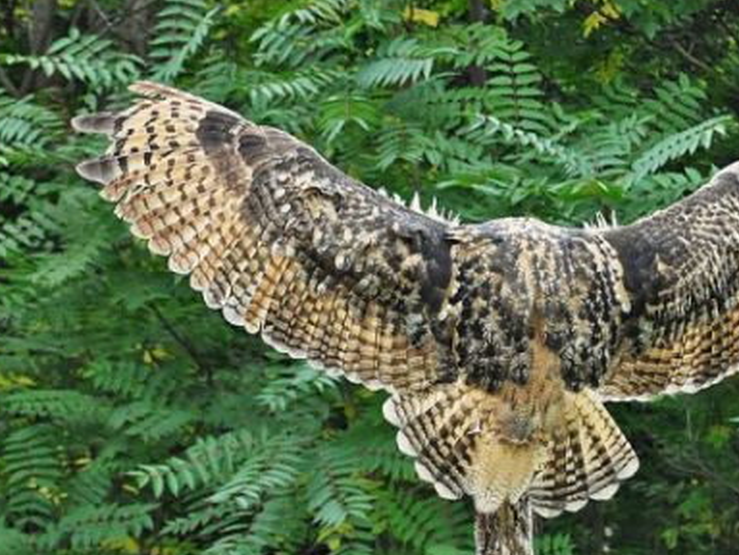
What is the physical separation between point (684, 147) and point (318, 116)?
6.27ft

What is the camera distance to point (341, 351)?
31.1 ft

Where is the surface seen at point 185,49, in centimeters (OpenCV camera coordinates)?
(-66, -82, 1483)

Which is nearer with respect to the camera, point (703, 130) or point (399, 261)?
point (399, 261)

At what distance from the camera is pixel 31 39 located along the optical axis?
1954 cm

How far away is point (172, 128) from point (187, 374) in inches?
253

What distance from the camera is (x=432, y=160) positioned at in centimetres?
1483

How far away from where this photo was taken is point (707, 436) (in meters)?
18.2

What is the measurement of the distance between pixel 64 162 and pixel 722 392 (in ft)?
10.0

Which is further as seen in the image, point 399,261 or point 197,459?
point 197,459

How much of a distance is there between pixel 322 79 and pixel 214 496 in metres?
1.68

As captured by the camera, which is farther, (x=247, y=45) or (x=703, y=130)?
(x=247, y=45)

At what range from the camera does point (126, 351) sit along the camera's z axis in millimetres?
16365

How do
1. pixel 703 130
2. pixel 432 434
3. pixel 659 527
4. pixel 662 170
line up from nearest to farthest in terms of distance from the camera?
pixel 432 434 → pixel 703 130 → pixel 662 170 → pixel 659 527

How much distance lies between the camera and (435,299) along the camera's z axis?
29.9 feet

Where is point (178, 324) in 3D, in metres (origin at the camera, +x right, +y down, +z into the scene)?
(-0.77, 0.19, 16.56)

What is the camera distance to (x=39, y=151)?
52.5 feet

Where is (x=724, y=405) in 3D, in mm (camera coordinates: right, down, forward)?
(1547, 557, 17858)

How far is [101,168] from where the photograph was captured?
985 cm

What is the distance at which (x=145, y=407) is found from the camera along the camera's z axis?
15.7 meters

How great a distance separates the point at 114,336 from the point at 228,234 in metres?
6.74

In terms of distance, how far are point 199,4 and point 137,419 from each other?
162cm

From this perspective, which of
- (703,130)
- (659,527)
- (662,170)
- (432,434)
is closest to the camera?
(432,434)
